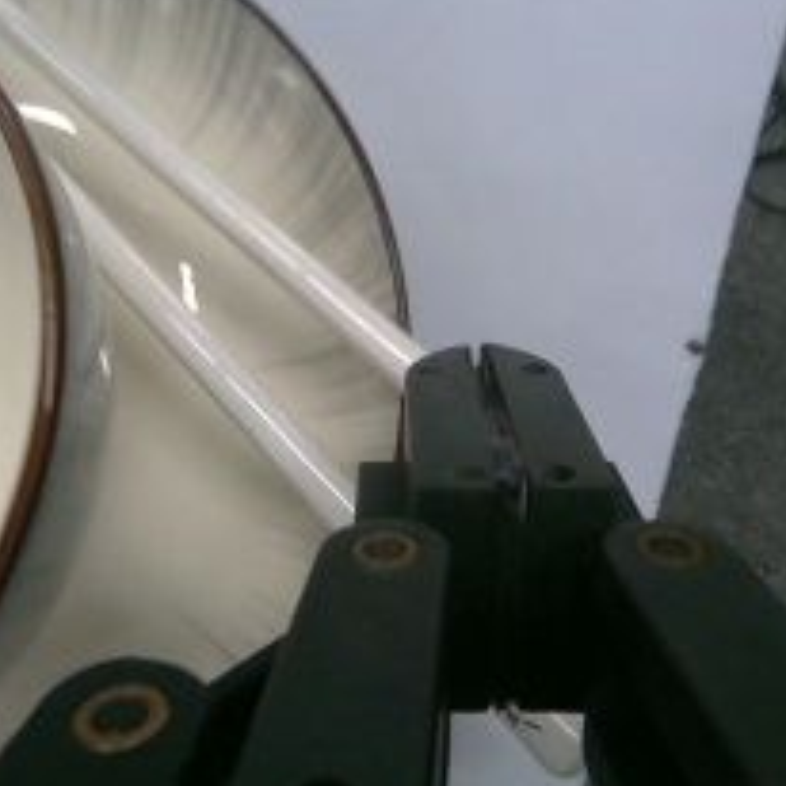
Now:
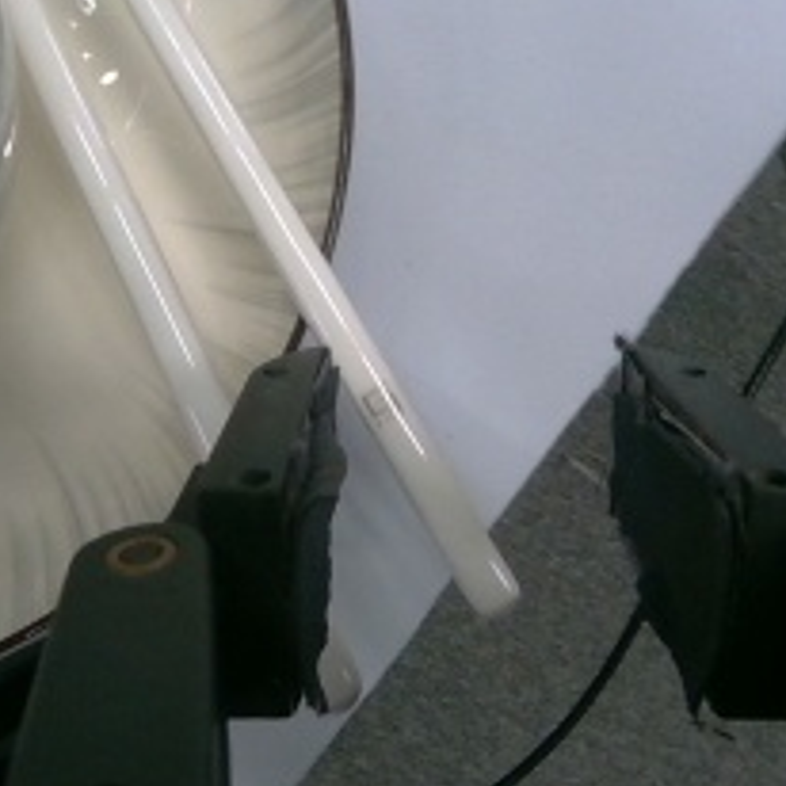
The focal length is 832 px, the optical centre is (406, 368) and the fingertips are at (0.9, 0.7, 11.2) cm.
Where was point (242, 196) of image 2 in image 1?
[327, 317]
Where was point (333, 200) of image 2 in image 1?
[396, 287]
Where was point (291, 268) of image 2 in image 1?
[380, 363]
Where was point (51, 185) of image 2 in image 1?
[137, 376]
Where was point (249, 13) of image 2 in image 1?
[268, 162]
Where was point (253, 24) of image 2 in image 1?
[274, 170]
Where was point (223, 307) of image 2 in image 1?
[325, 428]
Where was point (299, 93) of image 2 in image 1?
[332, 213]
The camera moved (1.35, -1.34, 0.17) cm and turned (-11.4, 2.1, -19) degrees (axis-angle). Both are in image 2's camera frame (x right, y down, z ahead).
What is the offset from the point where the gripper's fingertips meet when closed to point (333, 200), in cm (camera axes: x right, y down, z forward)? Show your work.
In image 1: (396, 287)
Lens distortion: small
With the camera's turn undone = (396, 287) rotated by (11.4, -2.1, 19) degrees = (421, 113)
Parallax in x = 421 - 333 = 88 px
Pixels from centre = 421 - 406 = 15 px
Depth = (focal length * move right - pixels from centre * move ahead) / parallax = (832 * 1.35 - 15 * 0.17) / 88 = (1123.2 - 2.55) / 88 = 1120.65 / 88 = 12.7 cm
Right of the camera = (x - centre x) * depth / focal length = (333 - 406) * 12.7 / 832 = -1.1 cm
Down from the camera = (y - centre y) * depth / focal length = (200 - 368) * 12.7 / 832 = -2.6 cm
Offset = (right, down, depth) - fingertips = (-1.1, -2.6, 12.7) - (0.9, 0.7, 11.2) = (-2.0, -3.3, 1.5) cm
Between the fingers? no
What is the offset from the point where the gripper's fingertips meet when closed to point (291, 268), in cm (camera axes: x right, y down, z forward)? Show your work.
In image 1: (380, 363)
Lens distortion: small
With the camera's turn undone = (380, 363) rotated by (11.4, -2.1, 19) degrees = (380, 184)
Parallax in x = 380 - 291 = 89 px
Pixels from centre = 380 - 406 = -26 px
Depth = (focal length * move right - pixels from centre * move ahead) / parallax = (832 * 1.35 - (-26) * 0.17) / 89 = (1123.2 - (-4.42)) / 89 = 1127.62 / 89 = 12.7 cm
Right of the camera = (x - centre x) * depth / focal length = (291 - 406) * 12.7 / 832 = -1.8 cm
Down from the camera = (y - centre y) * depth / focal length = (268 - 368) * 12.7 / 832 = -1.5 cm
Offset = (right, down, depth) - fingertips = (-1.8, -1.5, 12.7) - (0.9, 0.7, 11.2) = (-2.7, -2.2, 1.5) cm
Between the fingers? no
